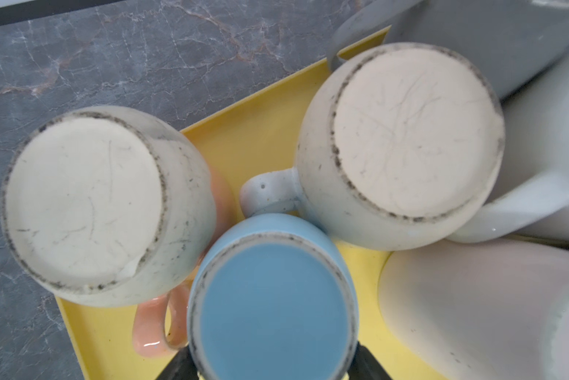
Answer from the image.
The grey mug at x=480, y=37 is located 15.3cm from the end effector's fingertips.
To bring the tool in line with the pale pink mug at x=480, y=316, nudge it right.
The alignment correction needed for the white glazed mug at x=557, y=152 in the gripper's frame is 12.3cm to the right and 6.4cm up.
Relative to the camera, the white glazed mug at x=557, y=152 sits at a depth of 10.4cm.
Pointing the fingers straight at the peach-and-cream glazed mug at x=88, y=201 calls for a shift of 6.9cm to the left and 5.1cm up.
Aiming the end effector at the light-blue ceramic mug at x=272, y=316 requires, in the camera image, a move up.
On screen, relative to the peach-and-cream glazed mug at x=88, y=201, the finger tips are lower.
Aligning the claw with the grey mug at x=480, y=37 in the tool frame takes 9.1cm to the right and 10.5cm up.
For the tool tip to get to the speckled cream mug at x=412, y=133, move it 5.5cm to the right, 7.3cm up and 3.5cm forward.
